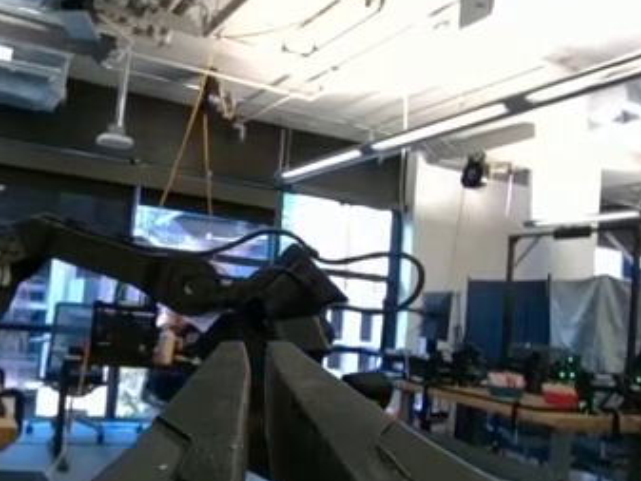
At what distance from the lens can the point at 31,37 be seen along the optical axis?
282.9cm

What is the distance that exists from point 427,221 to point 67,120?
2.308 meters

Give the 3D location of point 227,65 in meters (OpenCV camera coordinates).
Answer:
(-0.499, -0.920, 3.285)

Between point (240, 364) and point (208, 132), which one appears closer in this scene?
point (240, 364)

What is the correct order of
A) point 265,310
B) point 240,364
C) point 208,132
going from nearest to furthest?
point 240,364 < point 265,310 < point 208,132

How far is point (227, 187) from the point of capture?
395.3cm

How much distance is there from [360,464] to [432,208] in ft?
13.277

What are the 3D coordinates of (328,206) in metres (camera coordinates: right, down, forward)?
(0.031, -0.224, 4.202)

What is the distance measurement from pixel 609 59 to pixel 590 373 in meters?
2.504

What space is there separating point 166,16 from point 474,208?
2202mm

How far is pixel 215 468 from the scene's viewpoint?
0.062 m

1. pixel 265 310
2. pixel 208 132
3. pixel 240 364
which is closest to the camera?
pixel 240 364

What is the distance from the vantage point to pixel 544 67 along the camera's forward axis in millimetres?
3189

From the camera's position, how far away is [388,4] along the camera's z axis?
2.999 m

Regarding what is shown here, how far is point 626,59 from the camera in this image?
2862 millimetres

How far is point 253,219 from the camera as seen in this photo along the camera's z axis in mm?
4125

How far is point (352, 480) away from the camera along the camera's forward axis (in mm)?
65

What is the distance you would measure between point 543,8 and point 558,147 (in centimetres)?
88.4

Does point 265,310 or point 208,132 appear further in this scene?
point 208,132

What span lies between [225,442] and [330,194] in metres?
4.049

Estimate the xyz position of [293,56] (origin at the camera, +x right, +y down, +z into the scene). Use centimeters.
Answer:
(-15.1, -95.2, 328.8)

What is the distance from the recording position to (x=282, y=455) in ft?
0.299

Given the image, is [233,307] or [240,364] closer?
[240,364]
